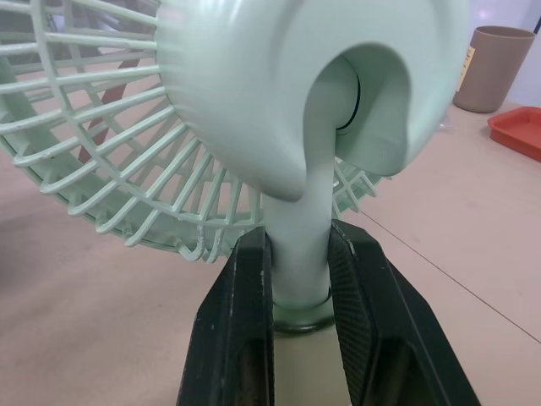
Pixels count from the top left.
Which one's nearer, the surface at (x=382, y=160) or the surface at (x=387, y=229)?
The surface at (x=382, y=160).
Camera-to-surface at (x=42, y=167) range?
7 centimeters.
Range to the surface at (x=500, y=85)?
44 centimeters.
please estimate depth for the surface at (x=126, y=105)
7 centimeters.
